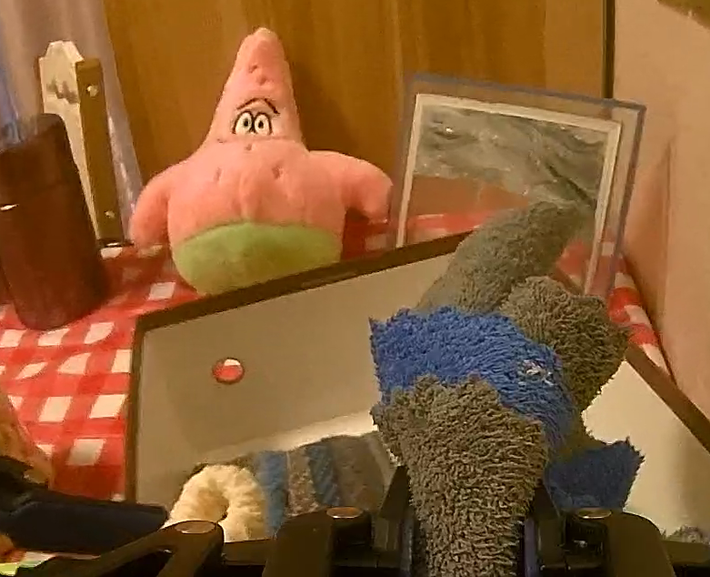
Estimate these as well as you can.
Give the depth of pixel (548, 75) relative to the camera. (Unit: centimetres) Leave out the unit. 62.3
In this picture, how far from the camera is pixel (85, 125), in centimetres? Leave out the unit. 102.0
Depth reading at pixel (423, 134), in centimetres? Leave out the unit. 56.5
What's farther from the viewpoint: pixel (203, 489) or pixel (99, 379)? pixel (99, 379)
